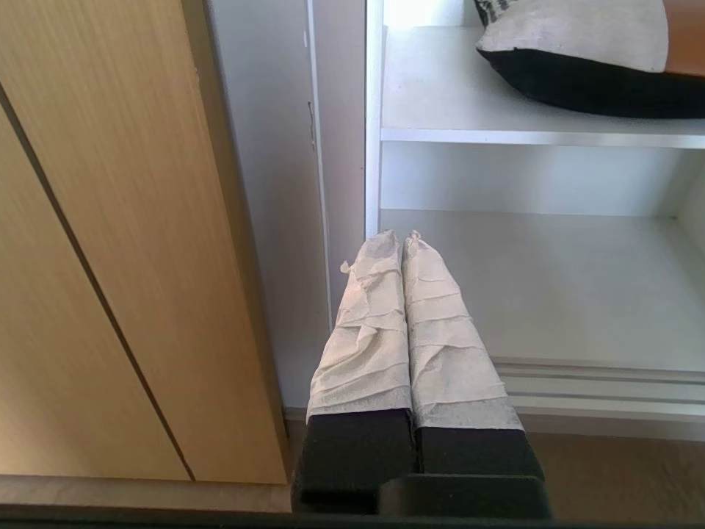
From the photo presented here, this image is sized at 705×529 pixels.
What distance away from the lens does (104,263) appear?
1.627 feet

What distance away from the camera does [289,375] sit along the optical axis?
794 mm

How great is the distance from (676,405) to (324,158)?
74.8 cm

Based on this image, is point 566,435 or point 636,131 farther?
point 566,435

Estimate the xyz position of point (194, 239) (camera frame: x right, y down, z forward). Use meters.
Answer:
(-0.152, -0.025, 0.467)

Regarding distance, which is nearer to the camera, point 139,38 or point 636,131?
point 139,38

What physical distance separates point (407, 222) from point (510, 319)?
0.350m

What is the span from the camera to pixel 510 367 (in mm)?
869

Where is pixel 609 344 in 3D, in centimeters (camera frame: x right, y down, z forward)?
(49.1, 15.3, 90.9)

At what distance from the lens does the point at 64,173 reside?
42.8 centimetres

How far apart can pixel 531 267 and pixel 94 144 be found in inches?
35.67

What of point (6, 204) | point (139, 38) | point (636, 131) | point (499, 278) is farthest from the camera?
point (499, 278)

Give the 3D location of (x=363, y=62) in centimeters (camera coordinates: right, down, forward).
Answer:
(1.1, -19.9, 47.4)

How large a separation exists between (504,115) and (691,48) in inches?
8.51

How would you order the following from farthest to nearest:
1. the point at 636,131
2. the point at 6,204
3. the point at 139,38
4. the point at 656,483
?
the point at 656,483 → the point at 636,131 → the point at 6,204 → the point at 139,38

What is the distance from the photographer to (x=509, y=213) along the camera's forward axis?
1.218 metres

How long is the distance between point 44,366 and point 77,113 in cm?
38.7

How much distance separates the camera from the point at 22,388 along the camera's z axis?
2.145 ft

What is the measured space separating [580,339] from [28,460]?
0.998 metres

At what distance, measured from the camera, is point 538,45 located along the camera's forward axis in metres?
0.576

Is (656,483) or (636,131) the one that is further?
(656,483)

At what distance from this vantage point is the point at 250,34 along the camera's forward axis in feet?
1.474

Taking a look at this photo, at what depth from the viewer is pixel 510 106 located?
0.674m
